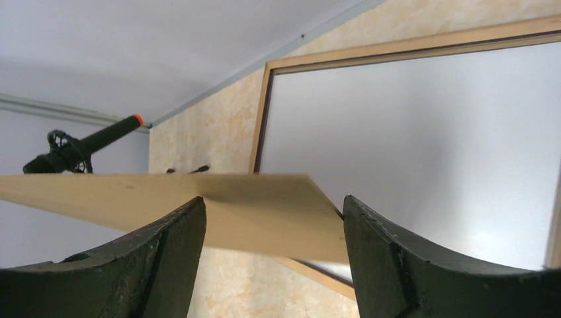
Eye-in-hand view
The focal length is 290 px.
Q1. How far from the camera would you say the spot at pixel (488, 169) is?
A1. around 29.8 centimetres

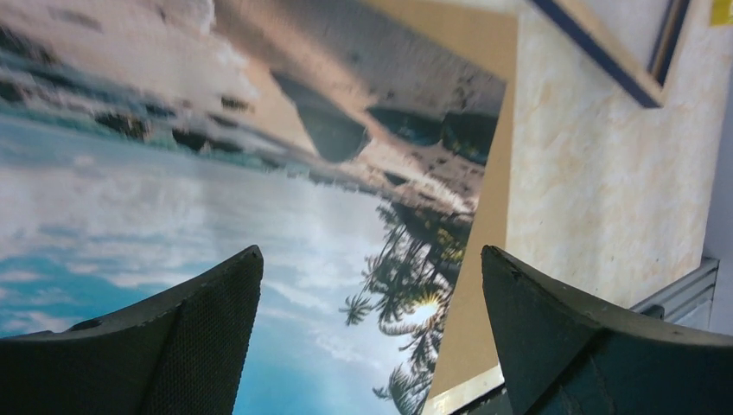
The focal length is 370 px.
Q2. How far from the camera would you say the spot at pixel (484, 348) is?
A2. around 33.6 centimetres

